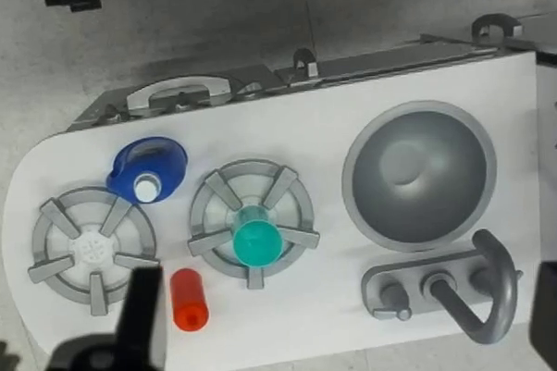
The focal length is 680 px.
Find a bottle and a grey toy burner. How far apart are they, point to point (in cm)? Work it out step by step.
Bottle: at (150, 162), depth ≈ 61.3 cm
Grey toy burner: at (253, 180), depth ≈ 71.2 cm
Gap in the image plane ≈ 9.7 cm
Depth gap = 71.2 - 61.3 = 9.9 cm
Total distance = √(gap in the image plane² + depth gap²) = √(9.7² + 9.9²) = 13.9 cm
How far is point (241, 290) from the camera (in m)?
0.747
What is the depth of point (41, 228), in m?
0.711
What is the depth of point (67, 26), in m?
1.086
